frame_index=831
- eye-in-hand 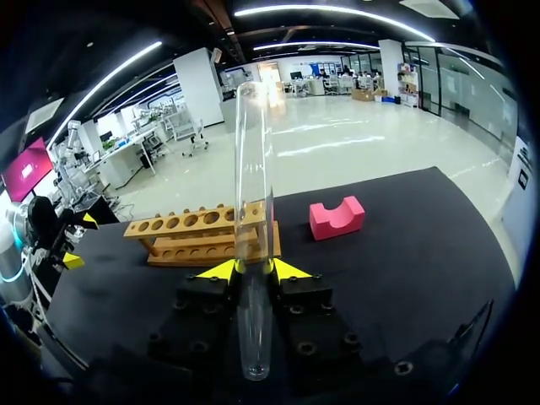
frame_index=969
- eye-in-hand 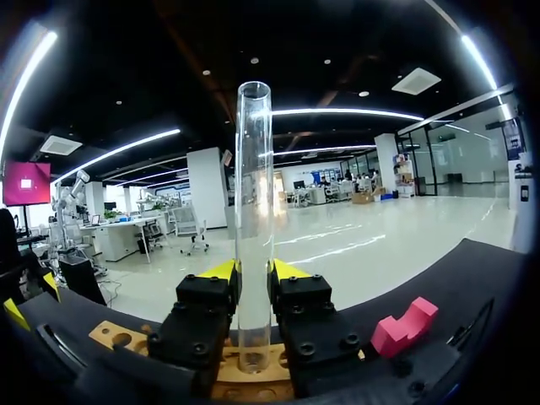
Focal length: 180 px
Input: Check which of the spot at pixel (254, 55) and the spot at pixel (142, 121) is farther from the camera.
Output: The spot at pixel (142, 121).
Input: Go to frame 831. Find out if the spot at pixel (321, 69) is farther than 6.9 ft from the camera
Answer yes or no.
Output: yes
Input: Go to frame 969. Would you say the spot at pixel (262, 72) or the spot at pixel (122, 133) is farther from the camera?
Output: the spot at pixel (122, 133)
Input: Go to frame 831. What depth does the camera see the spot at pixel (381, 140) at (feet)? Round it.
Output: 7 ft or so.
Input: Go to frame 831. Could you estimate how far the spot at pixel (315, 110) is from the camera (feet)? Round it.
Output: It's about 13 ft away.
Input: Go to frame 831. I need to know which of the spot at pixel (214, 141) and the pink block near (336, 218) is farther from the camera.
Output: The spot at pixel (214, 141) is the farther one.
